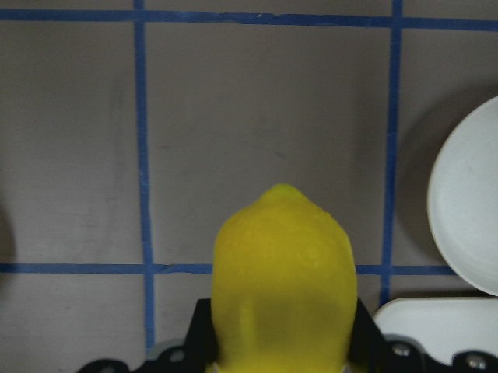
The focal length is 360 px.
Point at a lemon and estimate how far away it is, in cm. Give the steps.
Position in the image: (284, 295)
Edge pixels: (213, 278), (355, 278)
Span in pixels = 355 - 213 = 142 px
Physical span ≈ 5.0 cm
Distance from the camera = focal length × physical span / span in pixels = 360 × 5.0 / 142 = 12.7 cm
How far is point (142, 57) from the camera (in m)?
0.331
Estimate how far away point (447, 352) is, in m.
0.376
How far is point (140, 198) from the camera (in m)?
0.348
